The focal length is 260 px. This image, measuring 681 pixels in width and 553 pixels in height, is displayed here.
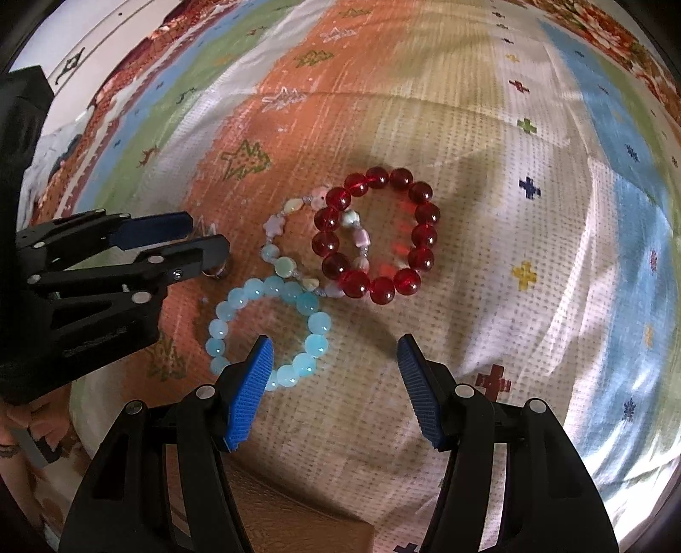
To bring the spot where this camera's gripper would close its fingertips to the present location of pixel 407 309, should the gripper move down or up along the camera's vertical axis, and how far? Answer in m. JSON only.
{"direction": "up", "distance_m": 0.022}

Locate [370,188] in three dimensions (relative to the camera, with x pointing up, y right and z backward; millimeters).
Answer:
(51, 17, -139)

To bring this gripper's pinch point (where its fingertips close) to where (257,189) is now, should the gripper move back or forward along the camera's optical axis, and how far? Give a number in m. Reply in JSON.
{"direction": "forward", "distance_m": 0.026}

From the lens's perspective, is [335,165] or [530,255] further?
[335,165]

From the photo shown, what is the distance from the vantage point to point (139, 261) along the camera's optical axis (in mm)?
89

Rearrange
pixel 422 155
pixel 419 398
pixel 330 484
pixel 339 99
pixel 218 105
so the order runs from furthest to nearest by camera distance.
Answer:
pixel 218 105
pixel 339 99
pixel 422 155
pixel 330 484
pixel 419 398

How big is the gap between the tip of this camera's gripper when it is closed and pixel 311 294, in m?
0.033

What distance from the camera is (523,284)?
11.2 cm

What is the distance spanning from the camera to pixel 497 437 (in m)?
0.061

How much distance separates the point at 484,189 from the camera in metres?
0.126

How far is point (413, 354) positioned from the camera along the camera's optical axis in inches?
3.87

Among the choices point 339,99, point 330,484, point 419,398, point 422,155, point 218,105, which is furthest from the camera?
point 218,105

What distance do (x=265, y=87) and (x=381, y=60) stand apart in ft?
0.348

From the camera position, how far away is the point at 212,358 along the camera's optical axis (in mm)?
137

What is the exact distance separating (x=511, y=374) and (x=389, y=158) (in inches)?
5.42

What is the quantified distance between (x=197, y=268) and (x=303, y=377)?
7.5 cm

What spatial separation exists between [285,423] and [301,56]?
1.001 feet

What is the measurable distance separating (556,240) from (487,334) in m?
0.072

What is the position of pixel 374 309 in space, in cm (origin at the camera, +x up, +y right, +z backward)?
(-1.5, 1.7, -12.7)

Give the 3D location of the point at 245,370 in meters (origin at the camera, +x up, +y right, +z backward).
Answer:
(-0.034, -0.035, -0.089)

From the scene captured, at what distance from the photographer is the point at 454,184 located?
13.1cm

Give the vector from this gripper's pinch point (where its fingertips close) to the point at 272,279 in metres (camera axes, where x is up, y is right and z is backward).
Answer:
(0.036, -0.037, -0.006)

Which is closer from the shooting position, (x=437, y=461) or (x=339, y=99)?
(x=437, y=461)

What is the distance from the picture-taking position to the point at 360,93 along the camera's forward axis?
0.159 meters

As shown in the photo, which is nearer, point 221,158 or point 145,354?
point 145,354

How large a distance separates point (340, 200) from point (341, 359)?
8.1cm

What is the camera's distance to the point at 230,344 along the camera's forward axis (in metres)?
0.136
